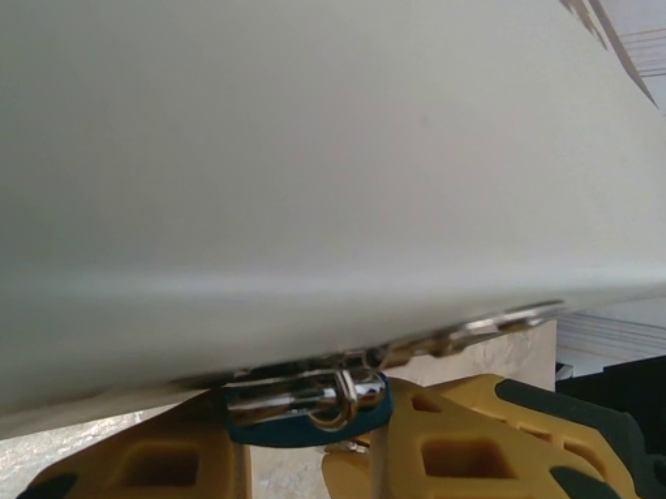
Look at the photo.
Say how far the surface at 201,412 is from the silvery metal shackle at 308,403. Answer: 2.2 cm
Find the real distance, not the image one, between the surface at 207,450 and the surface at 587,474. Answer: 4.8 cm
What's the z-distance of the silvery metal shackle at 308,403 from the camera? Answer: 6.9 cm
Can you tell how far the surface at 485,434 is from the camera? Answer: 7.3 cm
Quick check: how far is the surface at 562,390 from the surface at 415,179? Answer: 13.6 cm
